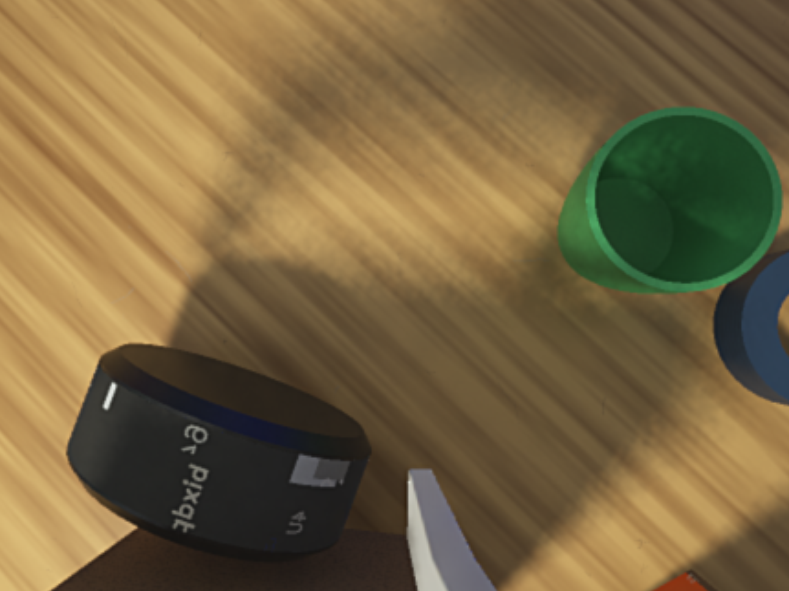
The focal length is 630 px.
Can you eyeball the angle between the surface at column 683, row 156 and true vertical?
5 deg

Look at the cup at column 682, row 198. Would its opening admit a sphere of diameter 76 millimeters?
no

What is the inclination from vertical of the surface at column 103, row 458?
62 deg

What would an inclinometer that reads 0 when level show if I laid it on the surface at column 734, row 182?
87 deg

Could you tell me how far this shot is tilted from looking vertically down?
4 deg

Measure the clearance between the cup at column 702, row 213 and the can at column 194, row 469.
84 millimeters

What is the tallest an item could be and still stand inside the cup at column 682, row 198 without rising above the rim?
51 millimeters

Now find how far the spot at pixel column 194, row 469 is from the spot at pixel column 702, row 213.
171 millimeters

